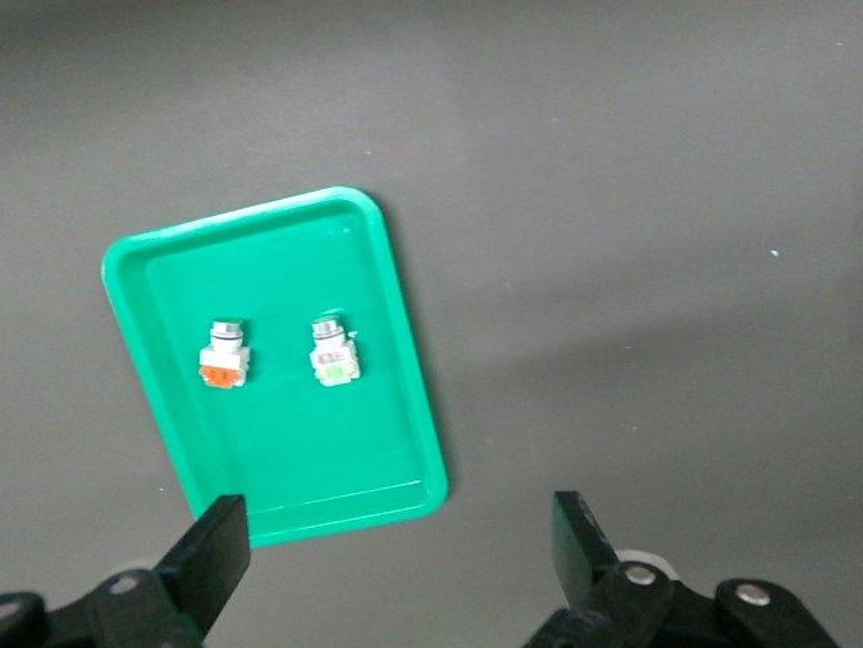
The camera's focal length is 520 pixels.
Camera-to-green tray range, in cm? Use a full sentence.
The range from the camera to the green tray is 54.7 centimeters.
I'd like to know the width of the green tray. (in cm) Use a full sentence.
In reality, the green tray is 26.4 centimeters wide.
